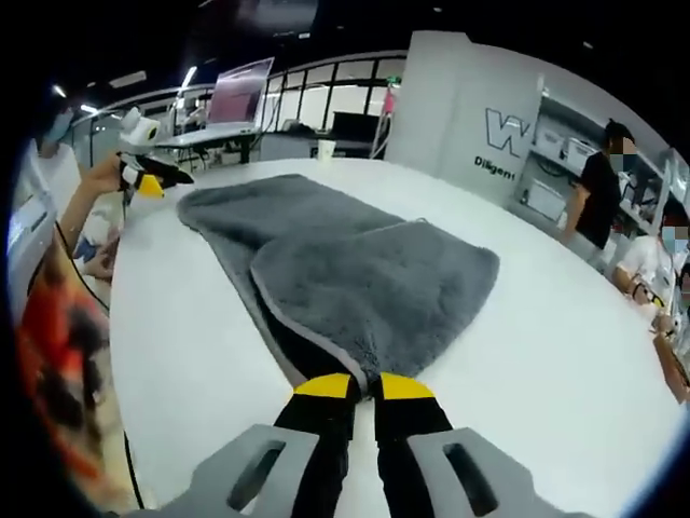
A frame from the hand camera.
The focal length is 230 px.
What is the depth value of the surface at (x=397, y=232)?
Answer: 0.337 m
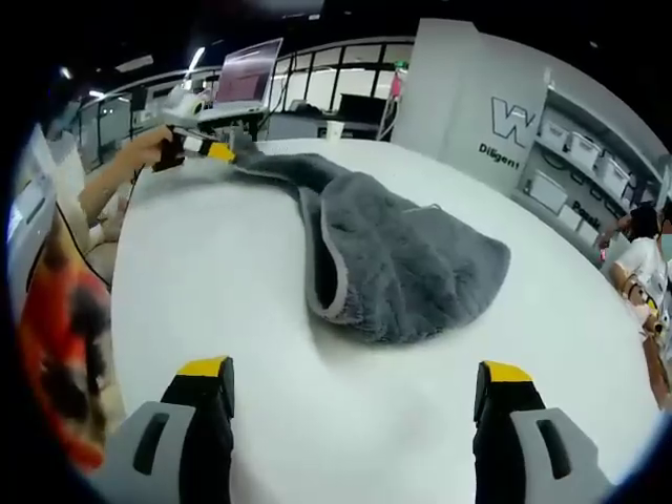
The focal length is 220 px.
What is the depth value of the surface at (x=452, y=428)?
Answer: 0.112 m
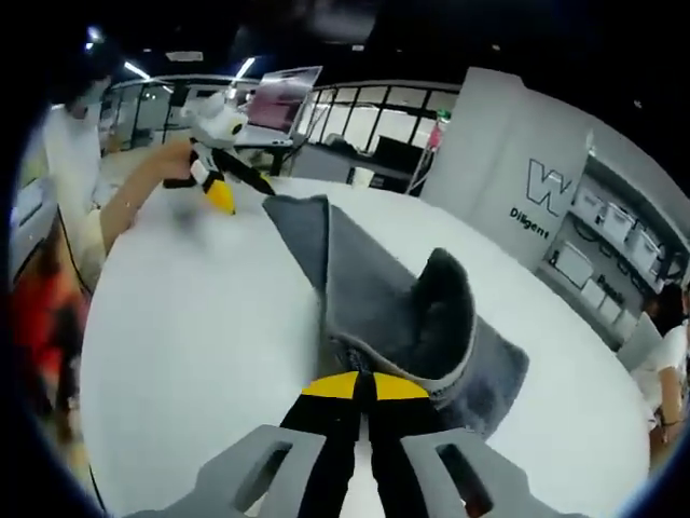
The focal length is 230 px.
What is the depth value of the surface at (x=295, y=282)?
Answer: 0.277 m
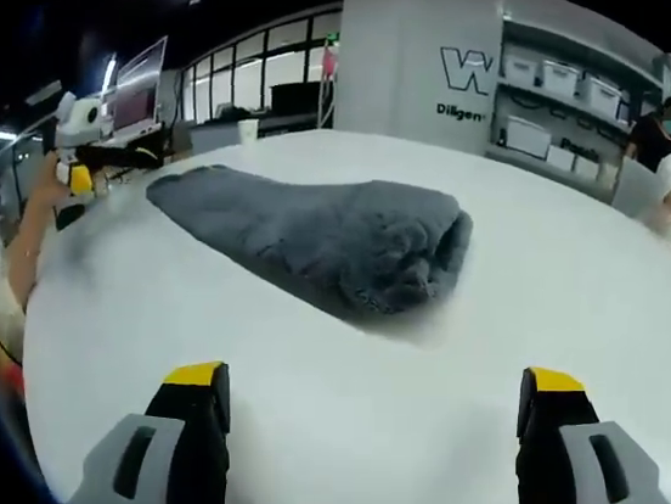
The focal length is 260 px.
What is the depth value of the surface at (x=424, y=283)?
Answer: 0.149 m
